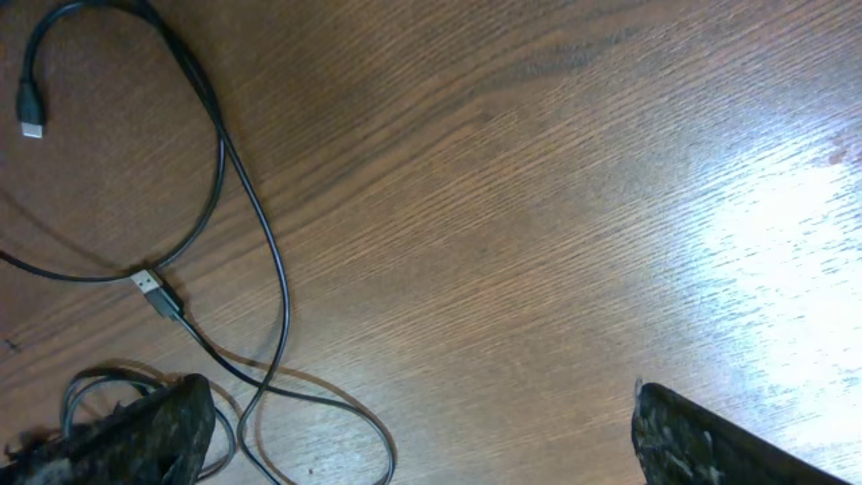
From the jaws, how far left or right is the small plug @ <28, 107>?
197 mm to the left

depth of the small plug @ <28, 107>
213 mm

